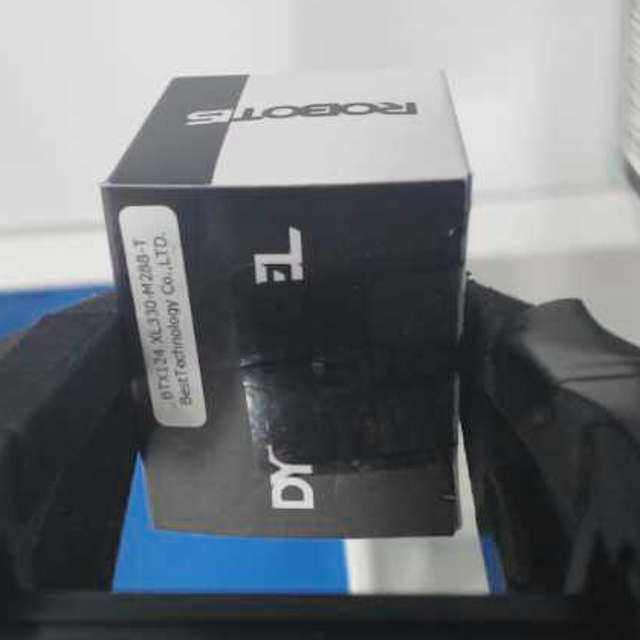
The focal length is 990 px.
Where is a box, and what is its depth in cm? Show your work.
Position in the image: (286, 213)
Edge pixels: (119, 303), (462, 303)
Apparent size = 462 - 119 = 343 px
Actual size ≈ 4.7 cm
Depth = focal length * actual size / apparent size = 990 * 4.7 / 343 = 13.6 cm
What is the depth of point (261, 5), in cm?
22.7
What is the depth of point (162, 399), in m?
0.15
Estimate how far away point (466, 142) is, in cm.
24.0
